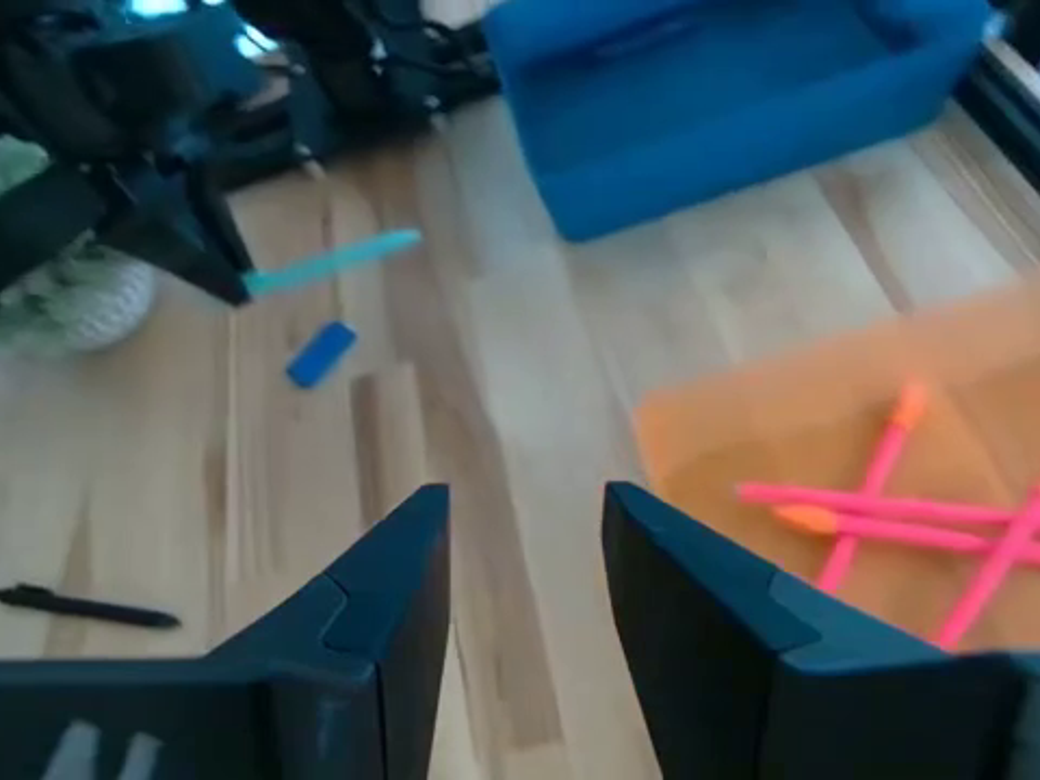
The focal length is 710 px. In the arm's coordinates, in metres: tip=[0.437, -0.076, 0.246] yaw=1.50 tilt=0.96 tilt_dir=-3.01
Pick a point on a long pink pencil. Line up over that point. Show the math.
Long pink pencil: pixel (911, 404)
Where the gripper would land: (658, 728)
Error right in the image ~ 0.141 m
Error up in the image ~ 0.135 m
Image right, in the arm's axes = (cos(yaw), sin(yaw)) = (cos(1.50), sin(1.50)) = (0.071, 0.997)
Image up, in the arm's axes = (-sin(yaw), cos(yaw)) = (-0.997, 0.071)
Move = error right * image right + error up * image up = 0.141 * (0.071, 0.997) + 0.135 * (-0.997, 0.071) = (-0.125, 0.150) m
New position = tip + move = (0.437, -0.076) + (-0.125, 0.150) = (0.312, 0.074) m
Distance to move = sqrt((-0.125)**2 + 0.150**2) = 0.195 m
Lined up before the move (within 0.02 m)? 0.195 >= 0.02, so no
